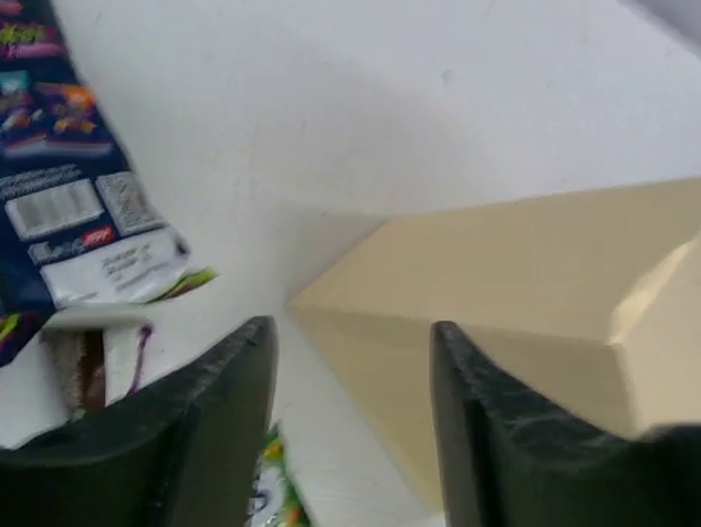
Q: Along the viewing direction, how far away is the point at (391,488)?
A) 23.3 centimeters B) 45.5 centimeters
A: B) 45.5 centimeters
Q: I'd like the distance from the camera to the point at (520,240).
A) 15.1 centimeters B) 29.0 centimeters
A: B) 29.0 centimeters
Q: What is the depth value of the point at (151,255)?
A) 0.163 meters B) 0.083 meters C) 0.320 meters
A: C) 0.320 meters
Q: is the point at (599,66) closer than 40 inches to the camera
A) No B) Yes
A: B) Yes
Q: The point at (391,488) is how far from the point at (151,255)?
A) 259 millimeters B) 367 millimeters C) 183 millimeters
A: A) 259 millimeters
